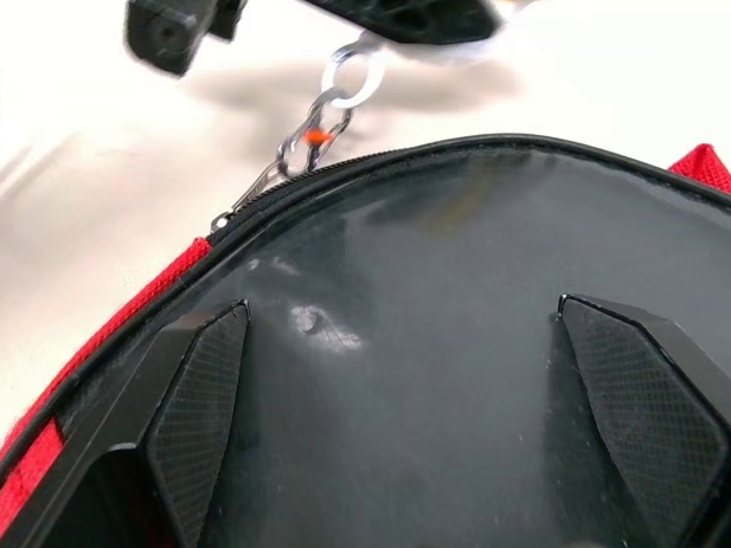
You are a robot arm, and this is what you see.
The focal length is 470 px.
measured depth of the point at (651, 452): 0.071 meters
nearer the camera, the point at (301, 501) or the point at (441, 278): the point at (301, 501)
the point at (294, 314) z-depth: 0.105 meters
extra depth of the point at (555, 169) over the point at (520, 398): 0.041 meters
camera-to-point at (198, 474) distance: 0.070 meters
